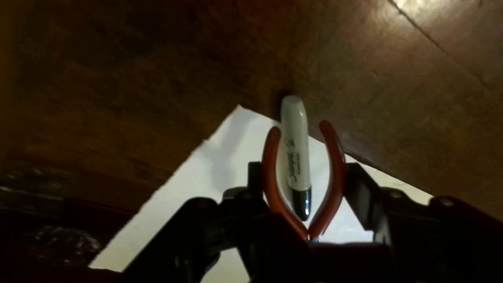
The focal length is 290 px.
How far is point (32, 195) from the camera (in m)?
0.231
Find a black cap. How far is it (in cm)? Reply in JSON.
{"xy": [301, 195], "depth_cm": 24.8}
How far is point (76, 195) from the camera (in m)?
0.238
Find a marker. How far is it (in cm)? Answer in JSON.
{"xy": [294, 117], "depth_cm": 19.7}
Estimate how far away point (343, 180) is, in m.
0.164
